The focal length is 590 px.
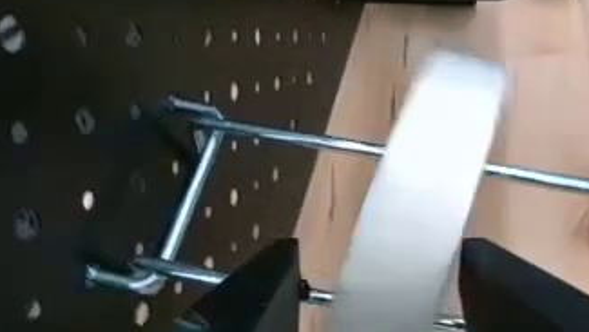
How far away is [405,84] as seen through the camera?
318 millimetres

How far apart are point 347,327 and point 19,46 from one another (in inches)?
3.05

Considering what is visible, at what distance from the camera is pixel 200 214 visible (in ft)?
0.588

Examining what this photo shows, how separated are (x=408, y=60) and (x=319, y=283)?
0.139 m

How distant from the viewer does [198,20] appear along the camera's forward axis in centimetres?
16.8

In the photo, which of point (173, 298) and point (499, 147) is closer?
point (173, 298)

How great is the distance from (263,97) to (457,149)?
120mm

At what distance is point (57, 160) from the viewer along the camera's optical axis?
120mm

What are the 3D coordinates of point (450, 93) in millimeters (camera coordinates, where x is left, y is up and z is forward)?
(-31, 15, 116)

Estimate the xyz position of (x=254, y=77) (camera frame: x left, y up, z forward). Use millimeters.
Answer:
(14, 31, 209)

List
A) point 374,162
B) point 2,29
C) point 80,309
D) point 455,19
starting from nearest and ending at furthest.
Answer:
point 2,29, point 80,309, point 374,162, point 455,19

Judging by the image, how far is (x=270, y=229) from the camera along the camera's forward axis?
23.7 cm

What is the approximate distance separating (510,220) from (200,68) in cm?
16.2

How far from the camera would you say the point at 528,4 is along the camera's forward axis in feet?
1.086

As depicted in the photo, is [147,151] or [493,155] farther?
[493,155]

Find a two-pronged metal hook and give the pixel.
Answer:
(548, 178)

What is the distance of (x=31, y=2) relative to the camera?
0.111m

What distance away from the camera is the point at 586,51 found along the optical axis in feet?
0.995
